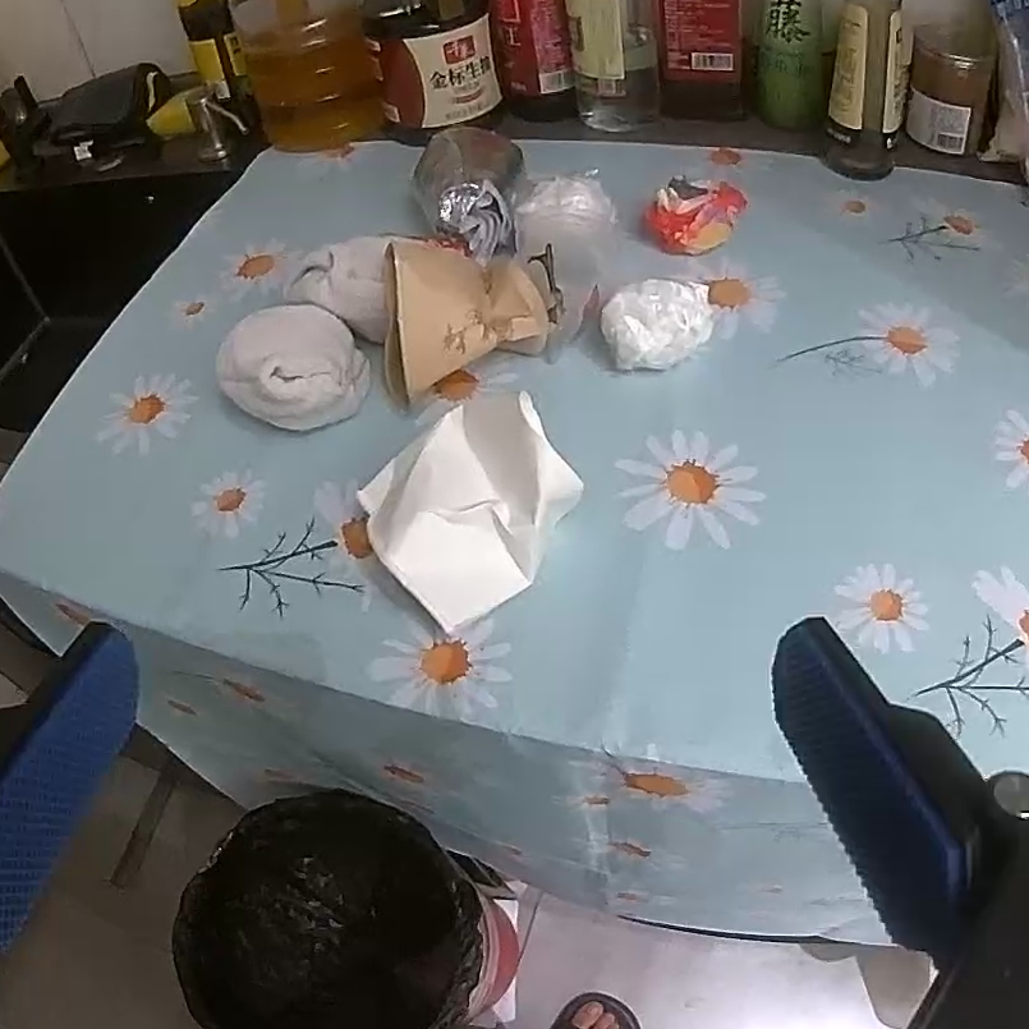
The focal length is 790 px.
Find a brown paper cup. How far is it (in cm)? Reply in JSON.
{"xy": [460, 324], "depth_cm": 36.3}
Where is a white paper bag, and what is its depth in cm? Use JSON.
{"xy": [473, 515], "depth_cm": 30.5}
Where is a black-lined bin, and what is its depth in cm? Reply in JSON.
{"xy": [332, 931], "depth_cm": 61.7}
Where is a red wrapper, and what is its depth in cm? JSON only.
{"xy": [697, 215], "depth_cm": 42.3}
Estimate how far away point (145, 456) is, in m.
0.412
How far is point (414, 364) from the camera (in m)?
0.363
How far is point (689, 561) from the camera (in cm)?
31.1
